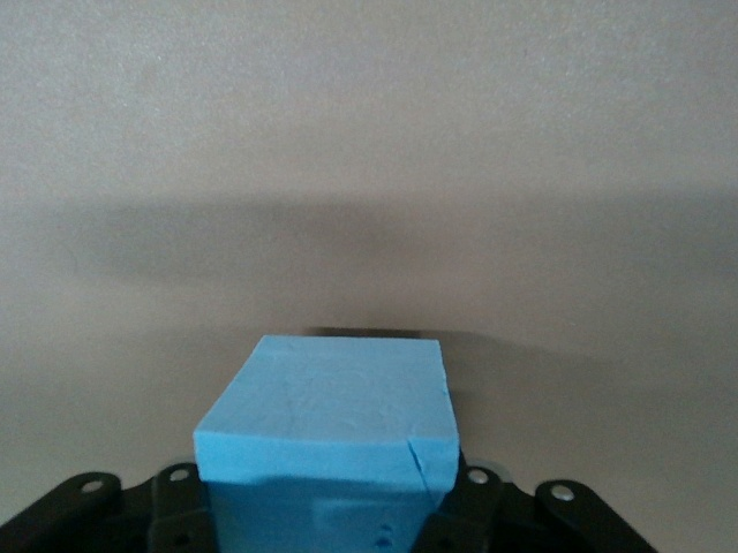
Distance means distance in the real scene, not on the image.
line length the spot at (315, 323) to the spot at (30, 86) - 5.2 in
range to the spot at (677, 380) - 6.5 in
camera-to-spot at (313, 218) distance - 6.3 in
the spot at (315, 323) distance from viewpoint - 6.8 in
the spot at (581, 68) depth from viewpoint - 5.4 in
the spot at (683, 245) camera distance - 5.9 in
